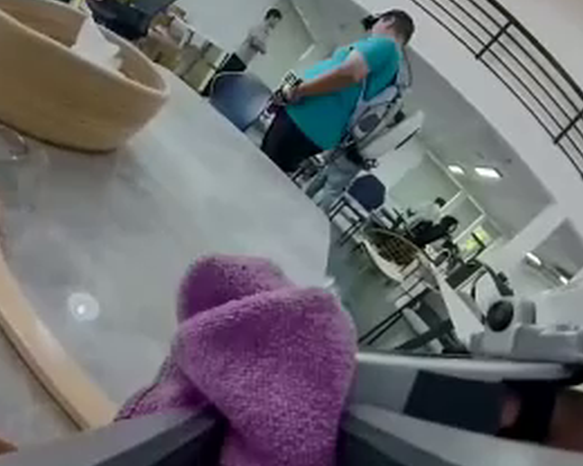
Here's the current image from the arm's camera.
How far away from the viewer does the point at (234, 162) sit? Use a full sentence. The point at (234, 162) appears at a camera distance of 648 mm.
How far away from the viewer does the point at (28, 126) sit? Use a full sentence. The point at (28, 126) appears at a camera distance of 240 mm.
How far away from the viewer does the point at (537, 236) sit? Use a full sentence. The point at (537, 236) appears at a camera distance of 4192 mm.
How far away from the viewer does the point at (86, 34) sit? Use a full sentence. The point at (86, 34) appears at a camera distance of 281 mm.
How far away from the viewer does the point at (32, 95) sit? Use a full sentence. The point at (32, 95) appears at a camera distance of 224 mm.
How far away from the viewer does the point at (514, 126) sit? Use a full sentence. The point at (514, 126) appears at a camera distance of 4023 mm.
